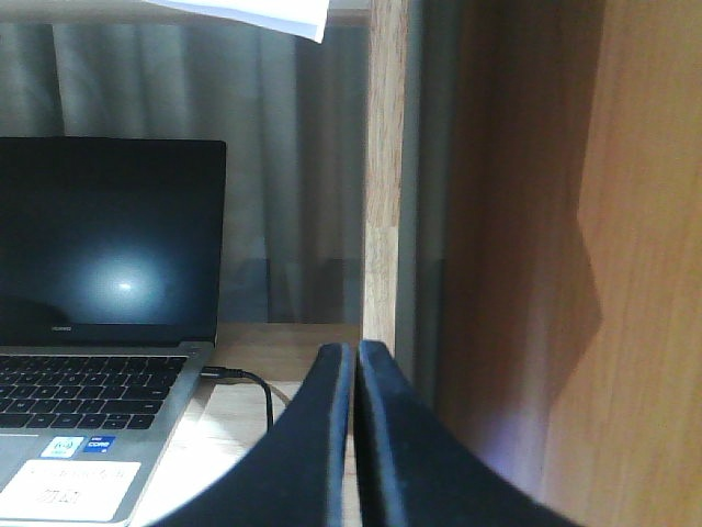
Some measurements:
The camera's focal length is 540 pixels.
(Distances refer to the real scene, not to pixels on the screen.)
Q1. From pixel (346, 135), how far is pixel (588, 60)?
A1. approx. 13.7 inches

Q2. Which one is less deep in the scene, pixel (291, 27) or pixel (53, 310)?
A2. pixel (291, 27)

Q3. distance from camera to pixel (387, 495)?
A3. approx. 2.6 inches

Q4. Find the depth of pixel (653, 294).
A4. approx. 12.4 inches

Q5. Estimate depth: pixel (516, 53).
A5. approx. 19.7 inches

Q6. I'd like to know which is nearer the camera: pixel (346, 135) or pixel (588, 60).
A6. pixel (588, 60)

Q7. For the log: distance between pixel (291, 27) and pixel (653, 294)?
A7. approx. 9.8 inches

